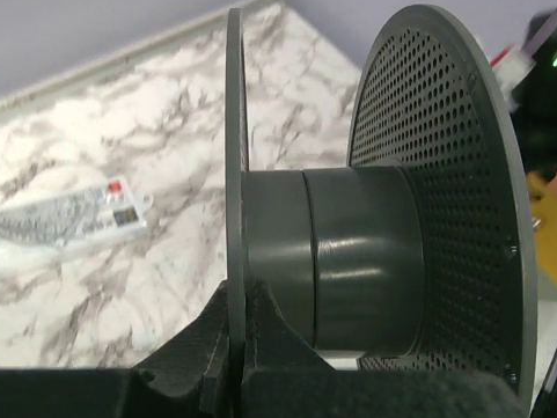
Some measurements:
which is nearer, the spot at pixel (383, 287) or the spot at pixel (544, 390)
The spot at pixel (383, 287).
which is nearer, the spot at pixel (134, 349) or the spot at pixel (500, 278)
The spot at pixel (500, 278).
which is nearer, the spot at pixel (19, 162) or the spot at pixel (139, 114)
The spot at pixel (19, 162).
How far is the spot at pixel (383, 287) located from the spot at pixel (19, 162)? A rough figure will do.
They're about 0.49 meters apart.
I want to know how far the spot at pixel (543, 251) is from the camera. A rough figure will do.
Roughly 0.57 meters from the viewpoint.
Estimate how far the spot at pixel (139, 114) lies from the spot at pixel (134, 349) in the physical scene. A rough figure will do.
The distance is about 0.31 meters.
